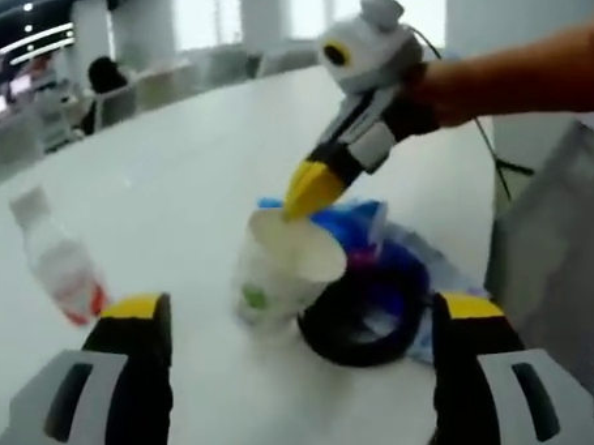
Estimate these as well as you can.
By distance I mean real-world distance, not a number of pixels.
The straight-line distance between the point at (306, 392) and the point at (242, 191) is 12.6 inches.
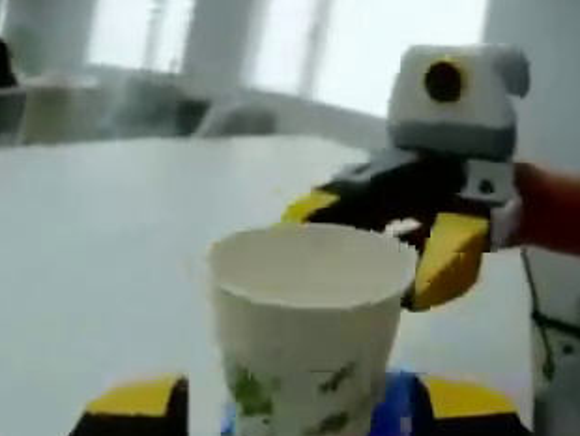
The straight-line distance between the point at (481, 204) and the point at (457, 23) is 99.7 inches.
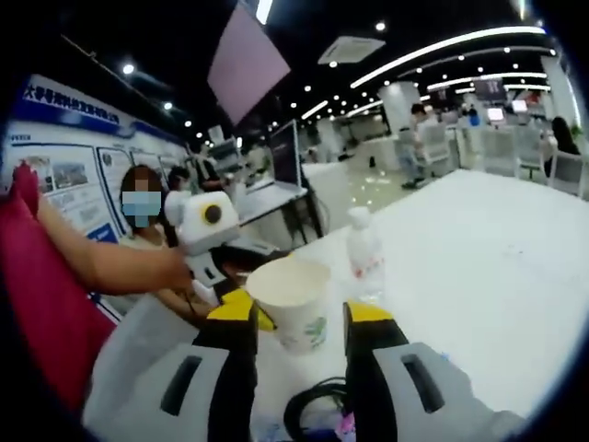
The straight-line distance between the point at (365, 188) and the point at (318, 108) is 108.0 inches.
